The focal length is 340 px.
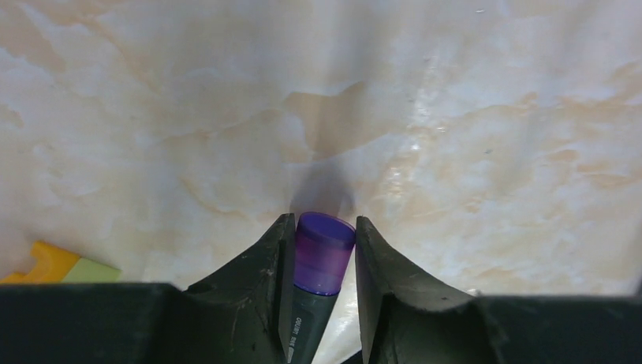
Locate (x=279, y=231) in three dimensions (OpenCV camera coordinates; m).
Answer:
(-0.015, 0.017, 0.120)

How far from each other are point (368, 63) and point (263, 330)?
9.8 centimetres

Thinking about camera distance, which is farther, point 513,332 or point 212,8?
point 212,8

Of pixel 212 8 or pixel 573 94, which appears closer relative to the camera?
pixel 212 8

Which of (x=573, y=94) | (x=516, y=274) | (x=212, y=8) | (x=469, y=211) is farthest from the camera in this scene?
(x=516, y=274)

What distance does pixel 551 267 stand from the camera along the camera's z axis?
18.3 centimetres

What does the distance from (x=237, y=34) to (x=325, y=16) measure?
0.031 metres

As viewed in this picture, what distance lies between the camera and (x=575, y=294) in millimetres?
33

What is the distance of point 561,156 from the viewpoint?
0.151m

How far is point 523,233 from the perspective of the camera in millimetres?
170

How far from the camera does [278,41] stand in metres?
0.121

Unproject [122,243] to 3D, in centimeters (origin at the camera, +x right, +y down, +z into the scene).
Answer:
(-9.2, 2.8, 15.7)

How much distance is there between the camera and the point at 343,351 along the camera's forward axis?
0.671 feet

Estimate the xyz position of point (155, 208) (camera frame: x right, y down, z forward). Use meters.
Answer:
(-0.072, 0.011, 0.149)

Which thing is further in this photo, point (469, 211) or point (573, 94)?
point (469, 211)

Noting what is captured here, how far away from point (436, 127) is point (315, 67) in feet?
0.182

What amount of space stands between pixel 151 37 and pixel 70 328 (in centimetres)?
11.3

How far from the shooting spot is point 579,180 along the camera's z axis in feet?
0.515

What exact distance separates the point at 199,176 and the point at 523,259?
16.8 centimetres

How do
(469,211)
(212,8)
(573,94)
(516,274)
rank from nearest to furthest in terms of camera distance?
(212,8), (573,94), (469,211), (516,274)

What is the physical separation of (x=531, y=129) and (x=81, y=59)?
177 millimetres

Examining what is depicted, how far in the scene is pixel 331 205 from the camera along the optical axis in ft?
0.508

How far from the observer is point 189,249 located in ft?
0.529
